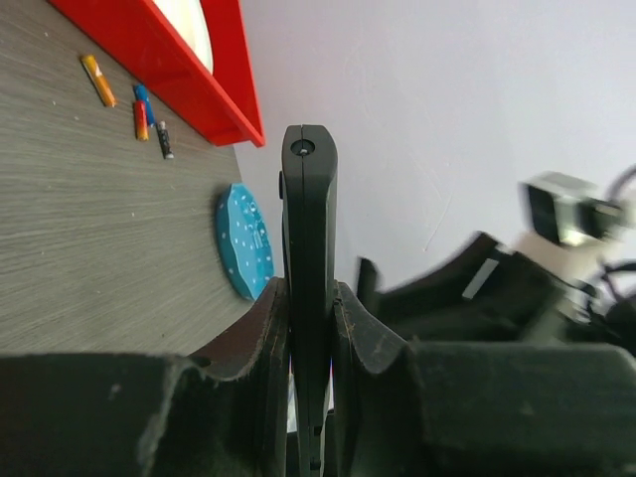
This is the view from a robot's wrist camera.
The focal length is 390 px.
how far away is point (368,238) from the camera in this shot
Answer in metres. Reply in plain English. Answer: The camera is separated from point (368,238) by 0.755 metres.
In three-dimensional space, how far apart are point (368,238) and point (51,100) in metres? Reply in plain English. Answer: Taking depth into account, point (368,238) and point (51,100) are 0.561 metres apart.
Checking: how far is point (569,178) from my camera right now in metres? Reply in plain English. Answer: Point (569,178) is at a depth of 0.254 metres.
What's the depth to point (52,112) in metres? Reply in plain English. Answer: The estimated depth of point (52,112) from the camera is 0.285 metres.
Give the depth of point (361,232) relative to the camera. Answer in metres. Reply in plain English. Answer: From where the picture was taken, point (361,232) is about 0.754 metres away.
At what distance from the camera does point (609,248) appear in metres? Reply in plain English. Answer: Along the camera's viewing axis, point (609,248) is 0.252 metres out.
